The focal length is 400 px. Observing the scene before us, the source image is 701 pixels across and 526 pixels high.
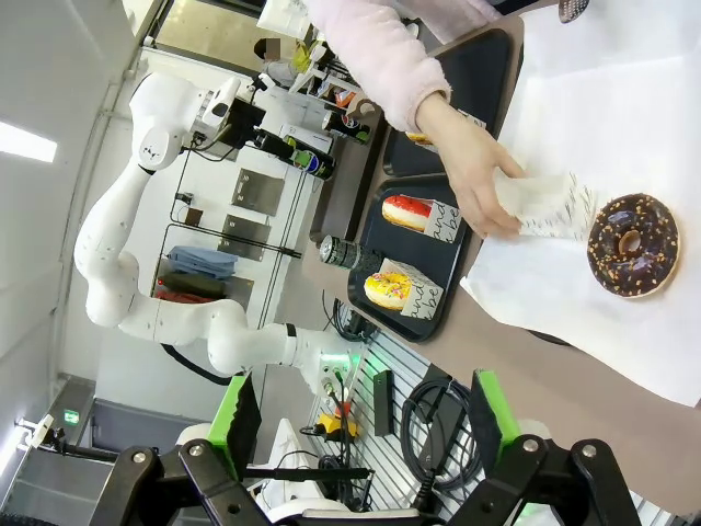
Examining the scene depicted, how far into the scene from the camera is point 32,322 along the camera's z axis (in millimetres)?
3136

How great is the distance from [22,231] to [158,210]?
1.61m

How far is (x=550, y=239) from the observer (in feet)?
1.30

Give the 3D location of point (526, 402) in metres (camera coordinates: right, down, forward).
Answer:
(0.191, 0.144, 0.389)

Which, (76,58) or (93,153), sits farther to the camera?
(93,153)

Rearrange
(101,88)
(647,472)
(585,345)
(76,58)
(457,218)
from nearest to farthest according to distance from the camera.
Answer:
(647,472) < (585,345) < (457,218) < (76,58) < (101,88)

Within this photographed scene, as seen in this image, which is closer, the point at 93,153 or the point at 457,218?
the point at 457,218

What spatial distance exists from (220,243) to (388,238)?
3870mm

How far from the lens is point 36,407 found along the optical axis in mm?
3336

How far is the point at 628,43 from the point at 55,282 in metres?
4.86

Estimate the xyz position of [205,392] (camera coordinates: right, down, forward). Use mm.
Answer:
(-1809, 1511, 4531)

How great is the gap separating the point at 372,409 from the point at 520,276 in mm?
625

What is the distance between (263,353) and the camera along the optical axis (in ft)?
3.25

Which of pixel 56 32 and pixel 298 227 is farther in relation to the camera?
pixel 298 227

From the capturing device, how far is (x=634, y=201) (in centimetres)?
28.8

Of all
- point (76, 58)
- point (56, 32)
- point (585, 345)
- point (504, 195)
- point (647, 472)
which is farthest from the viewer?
point (76, 58)

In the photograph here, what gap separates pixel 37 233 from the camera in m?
2.98

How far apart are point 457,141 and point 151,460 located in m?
0.41

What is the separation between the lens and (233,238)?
14.219 feet

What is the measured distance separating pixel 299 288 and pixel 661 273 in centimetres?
391.4

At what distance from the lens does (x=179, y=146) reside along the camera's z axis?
63.8 centimetres

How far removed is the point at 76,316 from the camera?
3.93 metres

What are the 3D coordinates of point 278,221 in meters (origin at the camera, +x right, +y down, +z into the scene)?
(-0.832, -0.561, 4.469)
